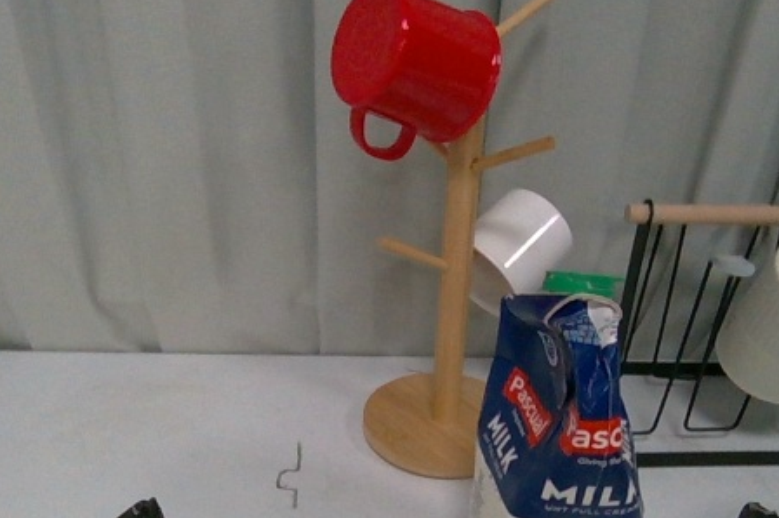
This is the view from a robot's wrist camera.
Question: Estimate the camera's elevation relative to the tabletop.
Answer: roughly 32.4 centimetres

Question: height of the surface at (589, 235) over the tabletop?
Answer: roughly 13.2 centimetres

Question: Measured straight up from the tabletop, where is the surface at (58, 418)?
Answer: roughly 0.0 centimetres

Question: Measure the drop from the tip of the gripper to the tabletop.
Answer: roughly 25.4 centimetres

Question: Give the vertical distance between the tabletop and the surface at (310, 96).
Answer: roughly 23.5 centimetres

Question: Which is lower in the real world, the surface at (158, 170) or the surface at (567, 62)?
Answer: the surface at (158, 170)

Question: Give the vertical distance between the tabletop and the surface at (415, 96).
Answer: roughly 25.9 centimetres

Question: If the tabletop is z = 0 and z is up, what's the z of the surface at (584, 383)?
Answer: roughly 17.8 centimetres

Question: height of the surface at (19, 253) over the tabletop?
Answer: roughly 11.2 centimetres

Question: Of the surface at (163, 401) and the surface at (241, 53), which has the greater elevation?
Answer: the surface at (241, 53)

